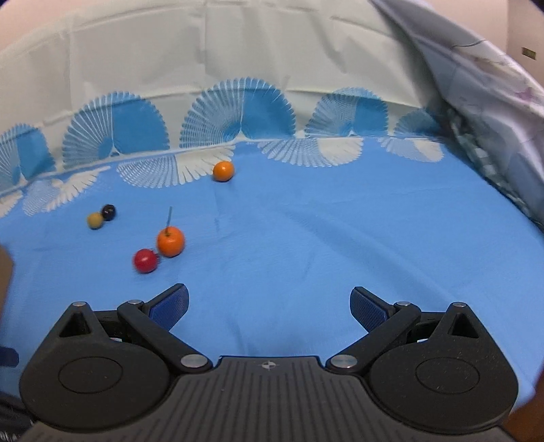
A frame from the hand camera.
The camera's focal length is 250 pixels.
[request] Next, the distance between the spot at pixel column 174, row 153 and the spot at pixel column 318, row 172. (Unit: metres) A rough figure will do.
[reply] 0.31 metres
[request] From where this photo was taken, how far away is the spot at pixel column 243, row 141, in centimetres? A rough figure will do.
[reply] 56 centimetres
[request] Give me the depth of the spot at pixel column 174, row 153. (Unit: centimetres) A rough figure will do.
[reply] 52 centimetres
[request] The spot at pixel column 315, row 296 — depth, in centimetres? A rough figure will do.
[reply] 27 centimetres
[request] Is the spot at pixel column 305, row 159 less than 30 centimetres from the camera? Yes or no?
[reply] No
